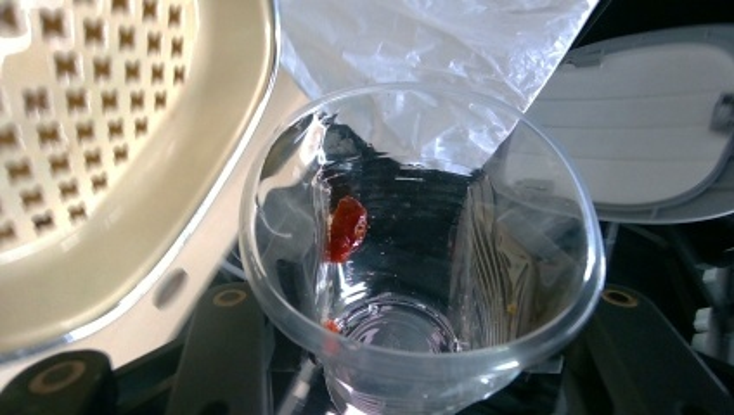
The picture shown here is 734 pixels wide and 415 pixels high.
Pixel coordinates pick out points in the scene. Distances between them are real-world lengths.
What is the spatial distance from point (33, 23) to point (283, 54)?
171 mm

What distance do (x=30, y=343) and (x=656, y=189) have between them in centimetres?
35.6

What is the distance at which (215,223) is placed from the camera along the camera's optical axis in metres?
0.467

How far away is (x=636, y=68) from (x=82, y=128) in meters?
0.403

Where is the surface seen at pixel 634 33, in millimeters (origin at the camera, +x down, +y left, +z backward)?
(-166, -256, -356)

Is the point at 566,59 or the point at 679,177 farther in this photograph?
the point at 566,59

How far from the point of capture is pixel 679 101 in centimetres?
29.7

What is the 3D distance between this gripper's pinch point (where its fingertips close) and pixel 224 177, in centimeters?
8.9

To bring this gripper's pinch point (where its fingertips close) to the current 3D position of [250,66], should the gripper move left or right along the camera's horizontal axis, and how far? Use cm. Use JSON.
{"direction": "left", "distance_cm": 5.7}

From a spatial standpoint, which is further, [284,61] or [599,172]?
[599,172]

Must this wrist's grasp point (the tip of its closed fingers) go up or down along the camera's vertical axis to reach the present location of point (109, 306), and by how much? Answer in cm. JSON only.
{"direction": "down", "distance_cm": 2.9}

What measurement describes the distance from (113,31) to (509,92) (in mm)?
183

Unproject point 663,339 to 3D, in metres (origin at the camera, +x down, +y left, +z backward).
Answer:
(0.022, -0.048, -0.060)

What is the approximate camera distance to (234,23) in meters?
0.143

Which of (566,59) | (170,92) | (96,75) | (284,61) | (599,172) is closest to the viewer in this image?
(96,75)

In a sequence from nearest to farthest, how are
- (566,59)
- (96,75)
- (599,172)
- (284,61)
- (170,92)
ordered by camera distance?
(96,75), (170,92), (284,61), (599,172), (566,59)

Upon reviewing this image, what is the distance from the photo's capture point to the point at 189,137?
0.156 meters

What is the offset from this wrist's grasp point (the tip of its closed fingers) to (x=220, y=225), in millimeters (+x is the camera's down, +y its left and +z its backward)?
(17, 196, -372)

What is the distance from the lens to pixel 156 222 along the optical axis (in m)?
0.149

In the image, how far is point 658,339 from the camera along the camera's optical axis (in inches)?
2.38

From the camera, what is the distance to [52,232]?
0.127m

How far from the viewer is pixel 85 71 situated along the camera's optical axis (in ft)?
0.367

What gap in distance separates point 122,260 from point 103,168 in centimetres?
3.4

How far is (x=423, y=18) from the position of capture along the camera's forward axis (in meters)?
0.195

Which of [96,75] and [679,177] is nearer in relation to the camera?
[96,75]

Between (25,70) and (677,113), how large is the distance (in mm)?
388

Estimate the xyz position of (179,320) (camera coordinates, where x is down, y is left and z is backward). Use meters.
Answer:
(0.151, 0.249, -0.498)
